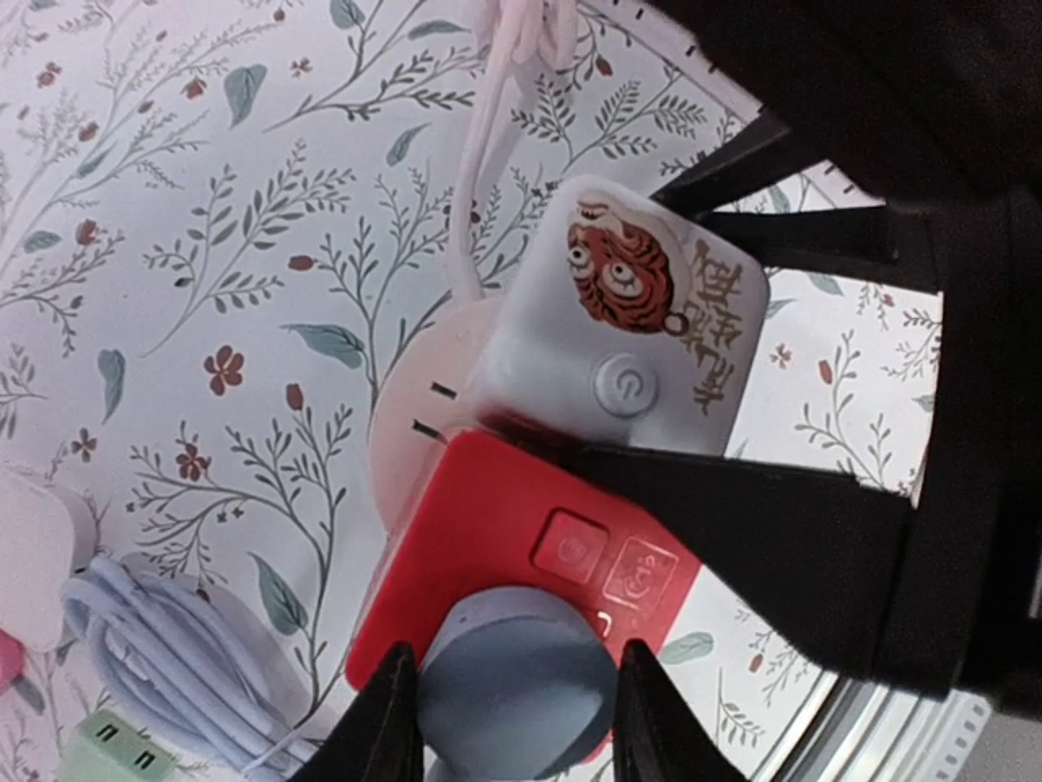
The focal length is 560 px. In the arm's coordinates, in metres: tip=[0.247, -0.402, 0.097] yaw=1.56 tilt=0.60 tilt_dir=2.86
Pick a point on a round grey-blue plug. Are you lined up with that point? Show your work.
Round grey-blue plug: at (518, 676)
Going straight down, the gripper lands at: (517, 670)
Error right in the image ≈ -0.002 m
Error up in the image ≈ 0.004 m
Image right, in the arm's axes = (cos(yaw), sin(yaw)) = (cos(1.56), sin(1.56)) = (0.011, 1.000)
Image up, in the arm's axes = (-sin(yaw), cos(yaw)) = (-1.000, 0.011)
Move = error right × image right + error up × image up = -0.002 × (0.011, 1.000) + 0.004 × (-1.000, 0.011) = (-0.004, -0.002) m
Goal = tip + move = (0.247, -0.402) + (-0.004, -0.002) = (0.243, -0.404) m
Length of the move = √((-0.004)² + (-0.002)²) = 0.004 m
Lined up (within 0.02 m)? 0.004 < 0.02, so yes
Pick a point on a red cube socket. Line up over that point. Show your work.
Red cube socket: at (505, 520)
Going straight down, the gripper lands at: (517, 670)
Error right in the image ≈ -0.002 m
Error up in the image ≈ 0.028 m
Image right, in the arm's axes = (cos(yaw), sin(yaw)) = (cos(1.56), sin(1.56)) = (0.011, 1.000)
Image up, in the arm's axes = (-sin(yaw), cos(yaw)) = (-1.000, 0.011)
Move = error right × image right + error up × image up = -0.002 × (0.011, 1.000) + 0.028 × (-1.000, 0.011) = (-0.028, -0.002) m
Goal = tip + move = (0.247, -0.402) + (-0.028, -0.002) = (0.219, -0.404) m
Length of the move = √((-0.028)² + (-0.002)²) = 0.028 m
Already lined up (within 0.02 m)? 0.028 ≥ 0.02, so no
